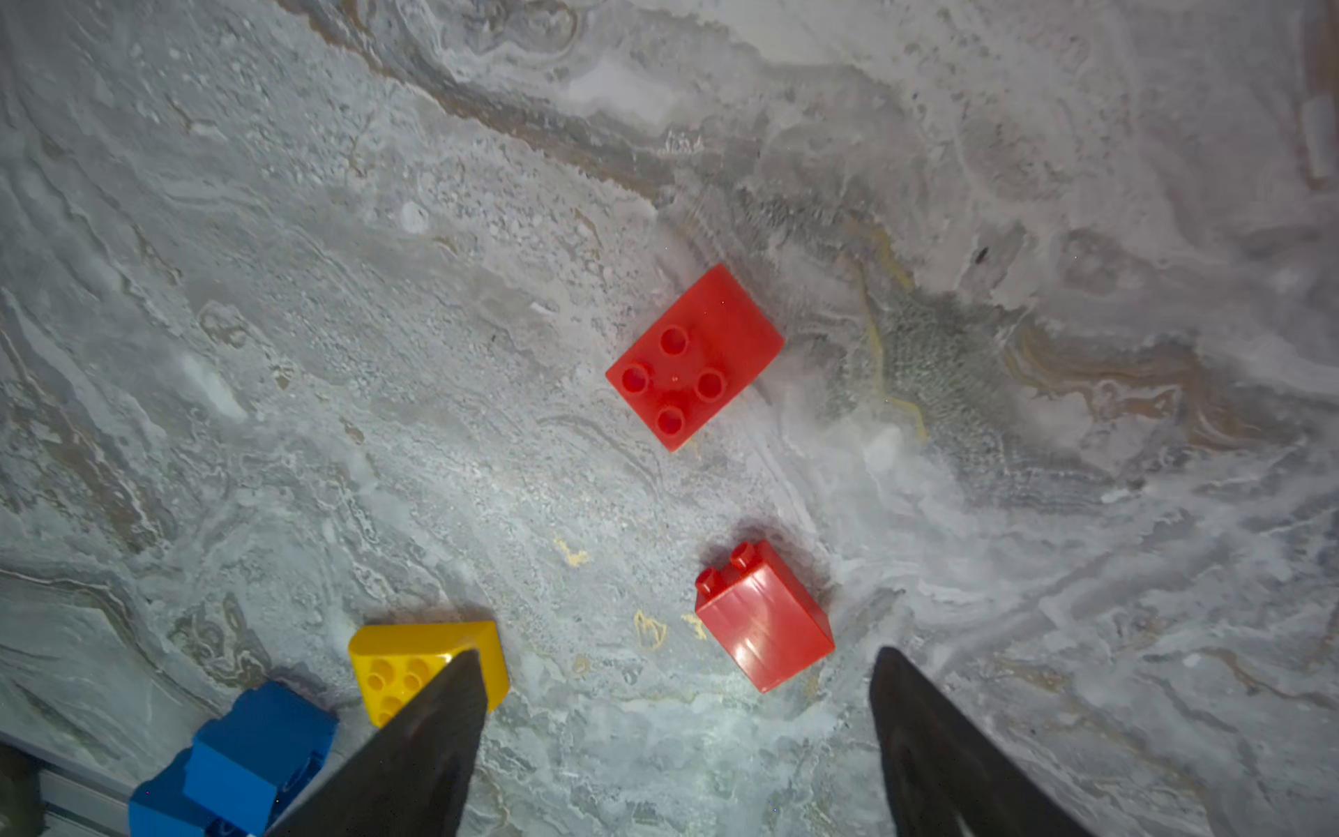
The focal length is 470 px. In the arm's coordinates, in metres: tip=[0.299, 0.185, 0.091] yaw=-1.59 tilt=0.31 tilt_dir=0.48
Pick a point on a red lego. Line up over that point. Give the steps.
Red lego: pixel (708, 347)
Spot straight below the gripper: (701, 510)
Error right in the picture ~ 0.004 m
Error up in the picture ~ 0.057 m
Picture right, in the arm's axes = (cos(yaw), sin(yaw)) = (cos(-1.59), sin(-1.59)) = (-0.019, -1.000)
Picture up, in the arm's axes = (-sin(yaw), cos(yaw)) = (1.000, -0.019)
Move = error right * picture right + error up * picture up = 0.004 * (-0.019, -1.000) + 0.057 * (1.000, -0.019) = (0.057, -0.005) m
Target = tip + move = (0.299, 0.185) + (0.057, -0.005) = (0.356, 0.180) m
Length of the move = sqrt(0.057**2 + (-0.005)**2) = 0.057 m
Already lined up (within 0.02 m)? 0.057 >= 0.02, so no
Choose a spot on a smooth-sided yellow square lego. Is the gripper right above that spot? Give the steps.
Smooth-sided yellow square lego: pixel (402, 655)
Spot straight below the gripper: (701, 510)
Error right in the picture ~ -0.114 m
Error up in the picture ~ -0.056 m
Picture right, in the arm's axes = (cos(yaw), sin(yaw)) = (cos(-1.59), sin(-1.59)) = (-0.019, -1.000)
Picture up, in the arm's axes = (-sin(yaw), cos(yaw)) = (1.000, -0.019)
Move = error right * picture right + error up * picture up = -0.114 * (-0.019, -1.000) + (-0.056) * (1.000, -0.019) = (-0.054, 0.115) m
Target = tip + move = (0.299, 0.185) + (-0.054, 0.115) = (0.245, 0.300) m
Length of the move = sqrt((-0.054)**2 + 0.115**2) = 0.127 m
Lined up (within 0.02 m)? 0.127 >= 0.02, so no
